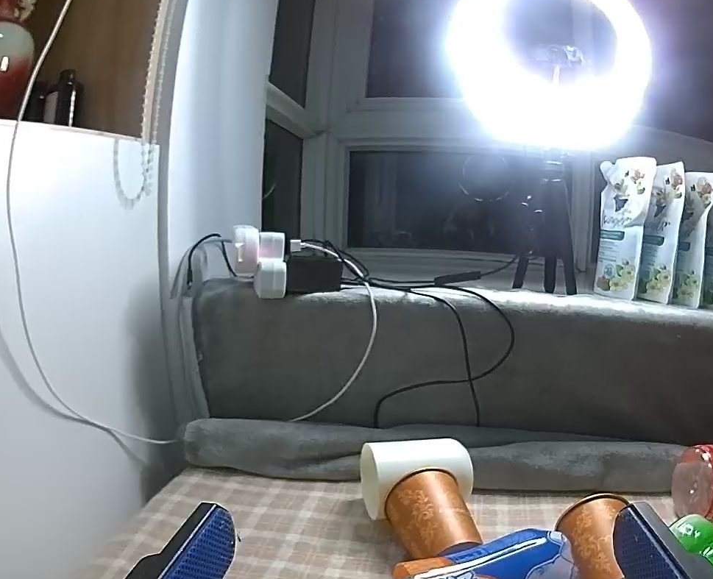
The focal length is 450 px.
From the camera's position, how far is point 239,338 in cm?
53.4

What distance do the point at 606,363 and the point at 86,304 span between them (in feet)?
1.86

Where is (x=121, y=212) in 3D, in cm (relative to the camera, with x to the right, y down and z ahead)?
(-27.3, -9.9, 47.2)

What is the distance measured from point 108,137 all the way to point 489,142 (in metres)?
0.99

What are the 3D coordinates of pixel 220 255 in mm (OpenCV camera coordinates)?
(-213, -58, 690)

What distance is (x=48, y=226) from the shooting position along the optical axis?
362 millimetres

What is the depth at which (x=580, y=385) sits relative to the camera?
450 millimetres

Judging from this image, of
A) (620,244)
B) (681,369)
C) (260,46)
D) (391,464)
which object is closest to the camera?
(391,464)

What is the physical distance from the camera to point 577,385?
451 mm

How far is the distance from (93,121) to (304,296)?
1.299 ft

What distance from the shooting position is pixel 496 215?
48.70 inches

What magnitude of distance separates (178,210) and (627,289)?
2.111 ft

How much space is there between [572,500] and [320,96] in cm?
115.8

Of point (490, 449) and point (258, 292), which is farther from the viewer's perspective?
point (258, 292)

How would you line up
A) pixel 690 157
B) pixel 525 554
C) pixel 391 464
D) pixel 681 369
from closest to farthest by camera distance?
pixel 525 554 → pixel 391 464 → pixel 681 369 → pixel 690 157

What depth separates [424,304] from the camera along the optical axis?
1.589 feet

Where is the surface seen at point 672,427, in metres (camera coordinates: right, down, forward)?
(0.376, 0.153, 0.428)

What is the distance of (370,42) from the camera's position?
1.20 m

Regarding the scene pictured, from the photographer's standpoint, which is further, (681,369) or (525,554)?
(681,369)

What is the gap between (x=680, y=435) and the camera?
42.6 centimetres

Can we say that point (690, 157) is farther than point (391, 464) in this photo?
Yes

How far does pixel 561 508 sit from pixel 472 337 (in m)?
0.21

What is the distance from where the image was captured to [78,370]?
0.40 m
